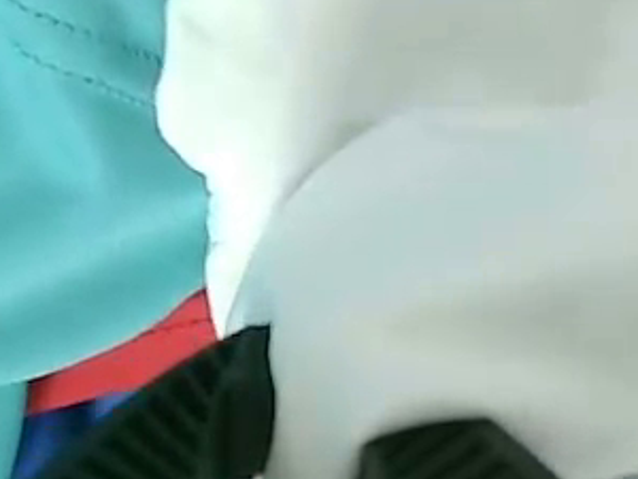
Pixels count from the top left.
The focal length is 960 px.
Compare point column 41, row 348 with point column 373, row 439: which one is closer to the camera?
A) point column 373, row 439 B) point column 41, row 348

A

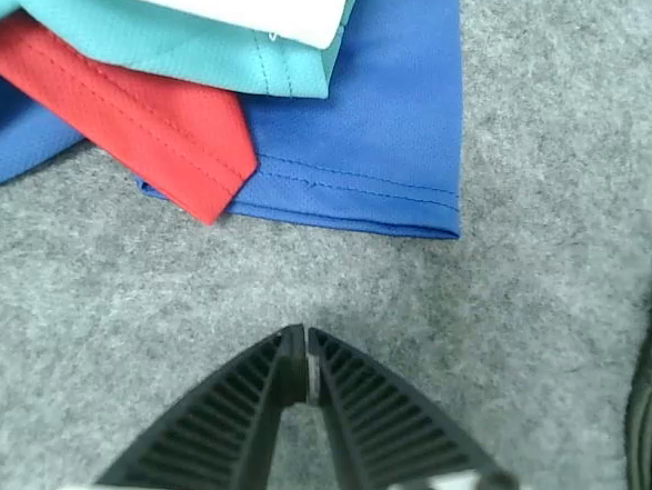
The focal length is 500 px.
Compare point column 643, row 418 with point column 564, row 117: which one is closer to the camera?
A) point column 564, row 117 B) point column 643, row 418

B

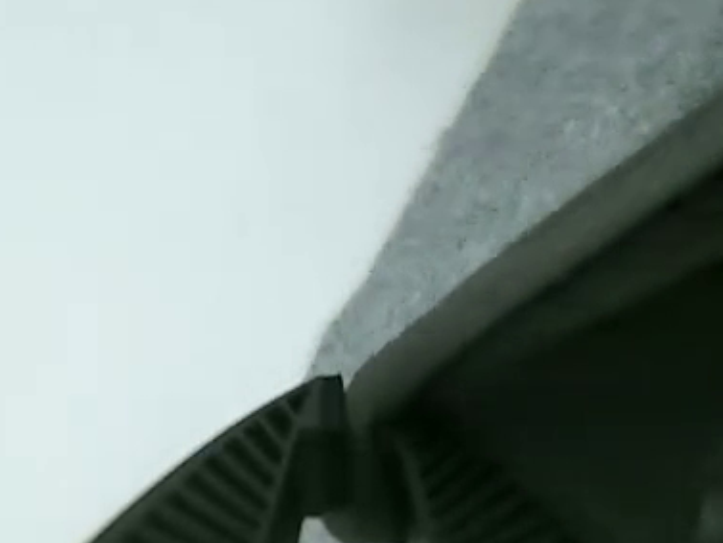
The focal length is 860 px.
Compare point column 100, row 133 with point column 8, row 405: which one is closer to the camera?
A) point column 100, row 133 B) point column 8, row 405

A

